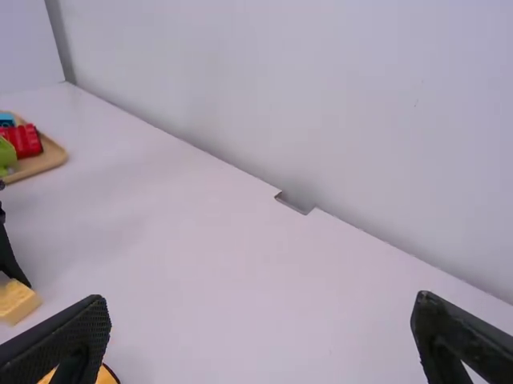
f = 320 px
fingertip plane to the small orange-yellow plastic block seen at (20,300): 164mm.
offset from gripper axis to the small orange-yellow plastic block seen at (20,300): 240mm to the left, 159mm down.
